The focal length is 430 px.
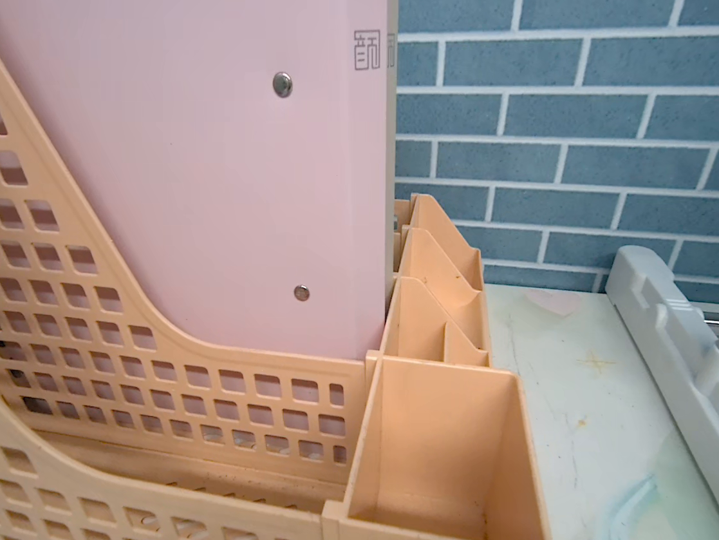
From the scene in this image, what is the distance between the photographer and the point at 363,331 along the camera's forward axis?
0.734ft

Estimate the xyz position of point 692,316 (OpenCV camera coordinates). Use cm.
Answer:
(25.2, 3.5, 32.7)

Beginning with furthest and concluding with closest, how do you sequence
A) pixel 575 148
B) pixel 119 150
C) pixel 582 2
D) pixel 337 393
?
pixel 575 148 → pixel 582 2 → pixel 337 393 → pixel 119 150

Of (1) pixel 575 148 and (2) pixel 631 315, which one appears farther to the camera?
(1) pixel 575 148

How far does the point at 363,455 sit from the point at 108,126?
0.17 meters

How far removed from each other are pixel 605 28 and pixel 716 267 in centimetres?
24.4

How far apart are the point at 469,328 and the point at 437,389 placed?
0.15m

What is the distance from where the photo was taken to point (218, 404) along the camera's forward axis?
0.24m

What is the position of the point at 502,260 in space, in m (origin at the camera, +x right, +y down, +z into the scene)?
(0.158, -0.006, 0.483)

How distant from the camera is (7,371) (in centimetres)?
26.2

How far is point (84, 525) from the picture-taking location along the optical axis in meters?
0.17

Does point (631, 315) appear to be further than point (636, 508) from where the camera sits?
Yes

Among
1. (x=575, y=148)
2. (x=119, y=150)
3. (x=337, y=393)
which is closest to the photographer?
(x=119, y=150)

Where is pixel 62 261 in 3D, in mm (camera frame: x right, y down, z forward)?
(-147, -3, 213)

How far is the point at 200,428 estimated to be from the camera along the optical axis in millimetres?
249

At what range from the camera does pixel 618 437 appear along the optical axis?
28.2 centimetres

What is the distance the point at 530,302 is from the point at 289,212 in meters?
0.30

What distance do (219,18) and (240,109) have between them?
0.099ft

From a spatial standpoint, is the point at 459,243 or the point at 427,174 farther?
the point at 427,174

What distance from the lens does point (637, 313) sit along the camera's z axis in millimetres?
373

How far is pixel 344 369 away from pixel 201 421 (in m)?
0.10

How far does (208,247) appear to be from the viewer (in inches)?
8.24

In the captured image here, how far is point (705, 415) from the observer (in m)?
0.27
